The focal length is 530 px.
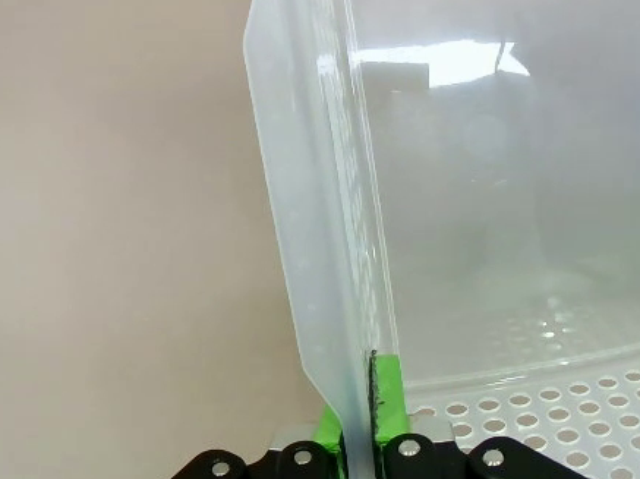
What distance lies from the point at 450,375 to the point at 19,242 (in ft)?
0.774

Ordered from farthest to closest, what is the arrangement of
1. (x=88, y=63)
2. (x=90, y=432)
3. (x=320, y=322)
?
(x=90, y=432)
(x=88, y=63)
(x=320, y=322)

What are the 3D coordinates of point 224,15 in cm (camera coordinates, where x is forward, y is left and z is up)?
(20.9, 4.1, 9.5)

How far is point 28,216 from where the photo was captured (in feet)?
0.852

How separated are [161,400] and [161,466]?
0.048 meters

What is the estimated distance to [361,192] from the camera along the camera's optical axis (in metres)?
0.207

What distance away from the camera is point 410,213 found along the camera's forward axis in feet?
0.678

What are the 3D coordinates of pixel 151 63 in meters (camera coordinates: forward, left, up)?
(0.222, 0.076, 0.079)

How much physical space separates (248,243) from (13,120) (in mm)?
149

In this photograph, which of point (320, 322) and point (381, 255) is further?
point (381, 255)

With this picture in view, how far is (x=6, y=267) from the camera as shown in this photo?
0.273 m

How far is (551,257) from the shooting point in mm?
194

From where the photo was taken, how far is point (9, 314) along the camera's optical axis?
0.921 ft

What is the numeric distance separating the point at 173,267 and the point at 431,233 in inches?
4.73

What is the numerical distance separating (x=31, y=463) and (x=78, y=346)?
0.420 feet

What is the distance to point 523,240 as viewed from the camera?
7.73 inches

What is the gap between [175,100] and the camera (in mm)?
224

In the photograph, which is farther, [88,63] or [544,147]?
[88,63]

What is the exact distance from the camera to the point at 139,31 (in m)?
0.220

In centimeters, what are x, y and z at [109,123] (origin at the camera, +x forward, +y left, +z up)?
(23.5, 10.0, 5.4)

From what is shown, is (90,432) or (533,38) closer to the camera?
(533,38)

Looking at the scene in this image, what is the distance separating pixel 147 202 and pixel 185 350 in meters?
0.075

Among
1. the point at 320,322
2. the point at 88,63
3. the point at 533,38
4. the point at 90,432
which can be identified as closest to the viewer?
the point at 320,322
